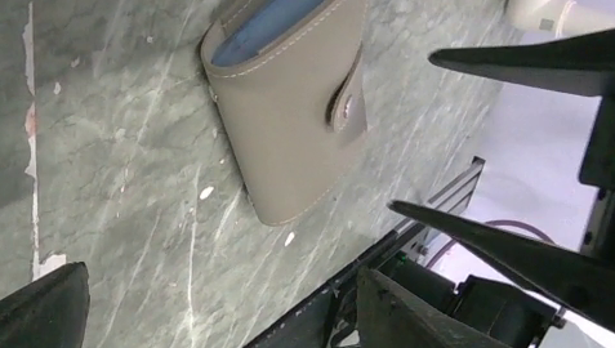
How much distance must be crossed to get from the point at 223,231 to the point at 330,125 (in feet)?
0.242

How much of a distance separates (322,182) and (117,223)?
109 mm

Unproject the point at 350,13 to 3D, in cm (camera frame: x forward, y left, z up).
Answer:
(21.4, -1.5, 5.9)

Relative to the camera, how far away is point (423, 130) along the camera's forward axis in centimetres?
47.9

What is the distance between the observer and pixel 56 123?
0.159 m

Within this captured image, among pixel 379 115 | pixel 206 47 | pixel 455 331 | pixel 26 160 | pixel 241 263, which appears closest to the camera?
pixel 455 331

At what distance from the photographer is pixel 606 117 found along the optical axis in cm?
24.9

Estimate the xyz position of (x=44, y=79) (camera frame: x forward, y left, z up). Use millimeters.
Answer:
(150, 74, 27)

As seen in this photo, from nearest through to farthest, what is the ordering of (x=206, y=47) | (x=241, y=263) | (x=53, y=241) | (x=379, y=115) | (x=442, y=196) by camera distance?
(x=53, y=241) → (x=206, y=47) → (x=241, y=263) → (x=379, y=115) → (x=442, y=196)

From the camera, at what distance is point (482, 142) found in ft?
2.418

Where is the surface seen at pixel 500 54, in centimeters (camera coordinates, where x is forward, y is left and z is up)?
(22.5, -7.3, 4.5)

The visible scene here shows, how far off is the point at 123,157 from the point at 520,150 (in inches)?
25.21

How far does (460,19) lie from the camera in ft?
1.434

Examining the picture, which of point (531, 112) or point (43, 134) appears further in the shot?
point (531, 112)

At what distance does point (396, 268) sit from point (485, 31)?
22.2 centimetres

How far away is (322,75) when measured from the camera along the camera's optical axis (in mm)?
223

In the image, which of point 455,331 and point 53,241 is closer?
point 455,331

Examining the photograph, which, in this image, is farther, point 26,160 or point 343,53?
point 343,53

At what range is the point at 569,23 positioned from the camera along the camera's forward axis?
497 mm

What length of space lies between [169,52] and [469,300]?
1.253ft

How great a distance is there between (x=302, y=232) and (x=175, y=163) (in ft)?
0.493

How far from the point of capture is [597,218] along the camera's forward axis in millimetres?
247

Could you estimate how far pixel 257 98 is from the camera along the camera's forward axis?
0.208 meters
